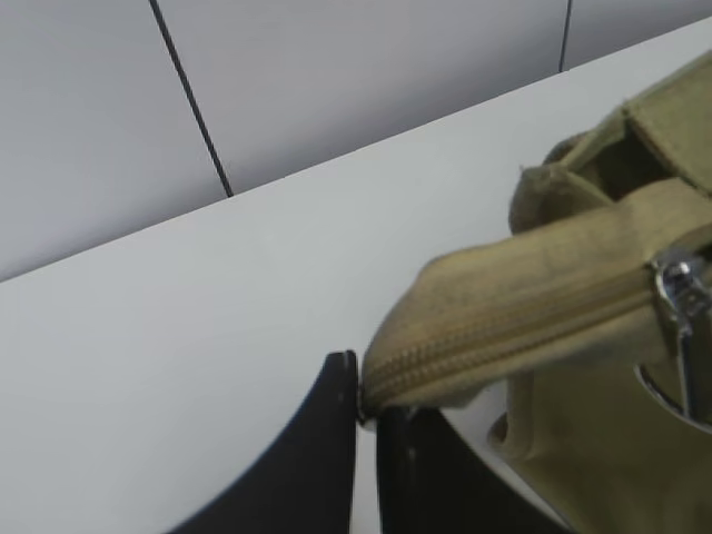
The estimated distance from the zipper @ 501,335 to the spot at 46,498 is 314 millimeters.
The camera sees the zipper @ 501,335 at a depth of 93 millimeters.
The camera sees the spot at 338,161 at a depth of 485 millimeters.
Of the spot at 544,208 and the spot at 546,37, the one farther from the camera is the spot at 546,37.
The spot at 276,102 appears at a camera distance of 476 millimeters.
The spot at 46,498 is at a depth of 305 millimeters.
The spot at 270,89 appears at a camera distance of 466 millimeters.
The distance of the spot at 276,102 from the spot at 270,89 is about 14 millimeters.
